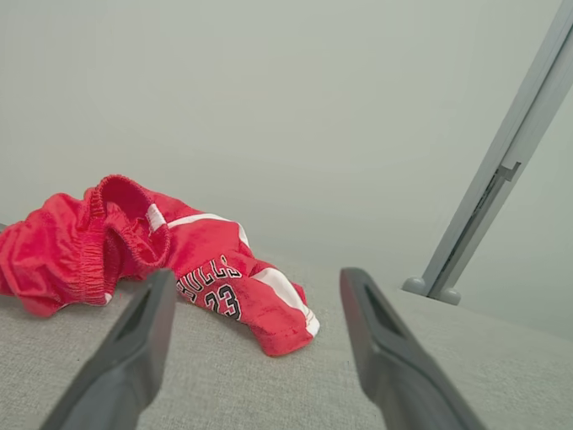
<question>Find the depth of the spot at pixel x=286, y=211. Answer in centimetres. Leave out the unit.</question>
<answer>80.7</answer>
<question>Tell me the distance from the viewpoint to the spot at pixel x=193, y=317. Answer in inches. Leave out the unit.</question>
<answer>13.3</answer>
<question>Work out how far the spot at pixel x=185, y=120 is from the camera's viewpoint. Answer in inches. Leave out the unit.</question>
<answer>30.0</answer>
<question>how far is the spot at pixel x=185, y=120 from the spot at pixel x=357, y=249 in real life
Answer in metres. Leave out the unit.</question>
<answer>0.408</answer>
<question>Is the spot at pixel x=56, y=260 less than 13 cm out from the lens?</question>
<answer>No.</answer>
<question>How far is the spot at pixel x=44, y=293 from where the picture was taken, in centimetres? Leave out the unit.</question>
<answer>28.4</answer>
